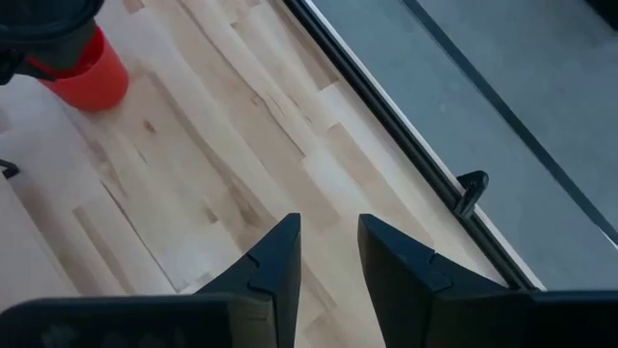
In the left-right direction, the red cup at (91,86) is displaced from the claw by twenty-five centimetres left.
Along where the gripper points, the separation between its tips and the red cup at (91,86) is twenty-seven centimetres.
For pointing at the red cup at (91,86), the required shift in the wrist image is up.
